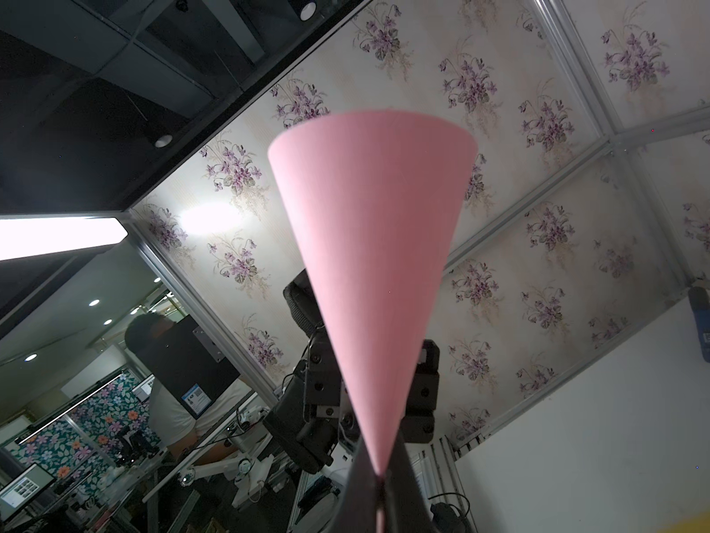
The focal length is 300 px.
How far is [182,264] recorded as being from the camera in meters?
0.764

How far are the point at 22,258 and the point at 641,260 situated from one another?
1.266 metres

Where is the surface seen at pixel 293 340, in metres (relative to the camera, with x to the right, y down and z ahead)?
(-0.157, 0.178, 0.794)

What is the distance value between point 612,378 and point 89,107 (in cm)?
367.2

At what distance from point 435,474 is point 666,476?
1.475ft

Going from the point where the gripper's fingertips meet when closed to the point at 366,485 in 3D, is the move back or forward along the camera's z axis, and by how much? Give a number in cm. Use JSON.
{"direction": "back", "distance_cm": 2.5}

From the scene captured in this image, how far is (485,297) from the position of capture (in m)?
0.760

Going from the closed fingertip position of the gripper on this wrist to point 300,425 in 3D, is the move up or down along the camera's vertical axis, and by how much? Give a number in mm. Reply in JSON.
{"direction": "down", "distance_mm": 193}

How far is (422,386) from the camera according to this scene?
0.215 metres

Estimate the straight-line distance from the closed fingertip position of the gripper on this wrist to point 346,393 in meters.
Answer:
0.125

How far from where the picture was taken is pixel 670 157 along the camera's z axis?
58.6 cm

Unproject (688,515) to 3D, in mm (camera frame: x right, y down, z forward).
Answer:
(478, 334, 396)

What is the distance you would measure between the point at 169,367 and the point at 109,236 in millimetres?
373

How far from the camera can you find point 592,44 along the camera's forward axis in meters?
0.589

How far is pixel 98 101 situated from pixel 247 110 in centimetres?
283.2

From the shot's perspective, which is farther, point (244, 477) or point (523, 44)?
point (244, 477)

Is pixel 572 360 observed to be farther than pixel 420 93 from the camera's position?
Yes

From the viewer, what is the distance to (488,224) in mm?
720

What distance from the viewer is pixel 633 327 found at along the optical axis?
726mm

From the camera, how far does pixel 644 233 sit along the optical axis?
2.331ft

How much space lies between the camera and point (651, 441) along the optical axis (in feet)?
1.601

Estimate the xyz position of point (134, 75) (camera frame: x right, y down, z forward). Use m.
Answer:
(-1.659, -1.348, 2.375)

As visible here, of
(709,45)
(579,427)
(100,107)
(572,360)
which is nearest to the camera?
(709,45)

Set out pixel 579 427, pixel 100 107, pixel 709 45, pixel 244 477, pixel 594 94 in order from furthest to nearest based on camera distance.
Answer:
pixel 100 107 → pixel 244 477 → pixel 594 94 → pixel 579 427 → pixel 709 45

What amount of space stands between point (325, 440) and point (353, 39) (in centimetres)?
76.0

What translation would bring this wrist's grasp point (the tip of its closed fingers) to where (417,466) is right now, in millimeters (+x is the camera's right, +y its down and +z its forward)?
(8, -5, -23)

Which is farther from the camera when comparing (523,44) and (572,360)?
(572,360)
